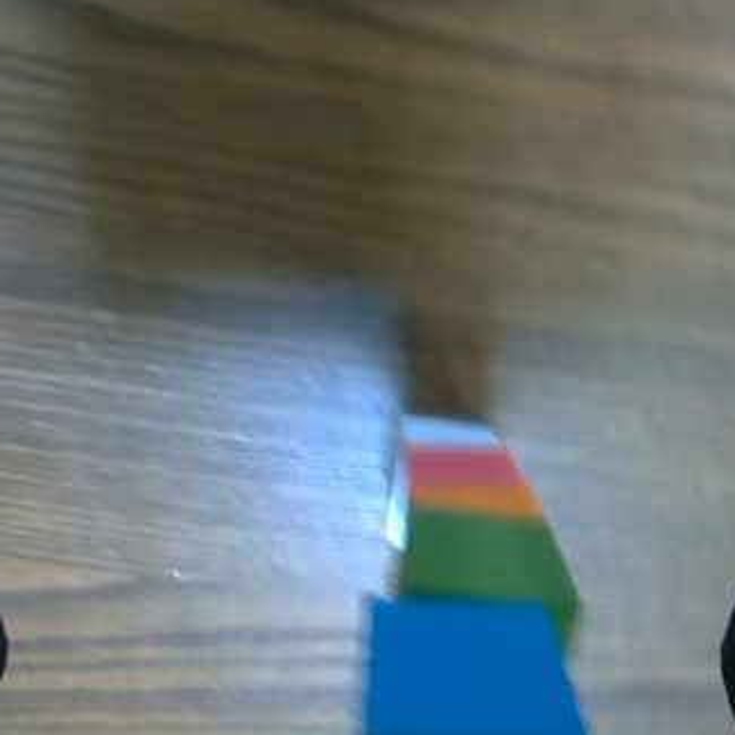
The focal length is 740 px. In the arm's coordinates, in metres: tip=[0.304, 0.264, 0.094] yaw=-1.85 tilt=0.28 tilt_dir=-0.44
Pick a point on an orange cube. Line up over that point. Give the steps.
Orange cube: at (473, 498)
Where the gripper would land: (376, 372)
Gap right in the picture ≈ 0.020 m
Gap up in the picture ≈ -0.008 m
Picture right, in the arm's axes = (cos(yaw), sin(yaw)) = (cos(-1.85), sin(-1.85)) = (-0.276, -0.961)
Picture up, in the arm's axes = (-sin(yaw), cos(yaw)) = (0.961, -0.276)
Move = gap right * picture right + gap up * picture up = 0.020 * (-0.276, -0.961) + (-0.008) * (0.961, -0.276) = (-0.013, -0.017) m
Target = tip + move = (0.304, 0.264) + (-0.013, -0.017) = (0.291, 0.247) m
Distance to move = sqrt((-0.013)^2 + (-0.017)^2) = 0.021 m
Lined up already (within 0.02 m)? 0.021 >= 0.02, so no
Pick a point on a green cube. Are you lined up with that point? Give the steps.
Green cube: at (491, 566)
Where the gripper would land: (376, 372)
Gap right in the picture ≈ 0.020 m
Gap up in the picture ≈ -0.009 m
Picture right, in the arm's axes = (cos(yaw), sin(yaw)) = (cos(-1.85), sin(-1.85)) = (-0.276, -0.961)
Picture up, in the arm's axes = (-sin(yaw), cos(yaw)) = (0.961, -0.276)
Move = gap right * picture right + gap up * picture up = 0.020 * (-0.276, -0.961) + (-0.009) * (0.961, -0.276) = (-0.014, -0.017) m
Target = tip + move = (0.304, 0.264) + (-0.014, -0.017) = (0.290, 0.247) m
Distance to move = sqrt((-0.014)^2 + (-0.017)^2) = 0.022 m
Lined up (within 0.02 m)? 0.022 >= 0.02, so no
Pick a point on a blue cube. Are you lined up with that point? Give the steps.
Blue cube: at (473, 681)
Where the gripper would land: (376, 372)
Gap right in the picture ≈ 0.015 m
Gap up in the picture ≈ -0.011 m
Picture right, in the arm's axes = (cos(yaw), sin(yaw)) = (cos(-1.85), sin(-1.85)) = (-0.276, -0.961)
Picture up, in the arm's axes = (-sin(yaw), cos(yaw)) = (0.961, -0.276)
Move = gap right * picture right + gap up * picture up = 0.015 * (-0.276, -0.961) + (-0.011) * (0.961, -0.276) = (-0.015, -0.011) m
Target = tip + move = (0.304, 0.264) + (-0.015, -0.011) = (0.289, 0.253) m
Distance to move = sqrt((-0.015)^2 + (-0.011)^2) = 0.019 m
Lined up (within 0.02 m)? 0.019 < 0.02, so yes
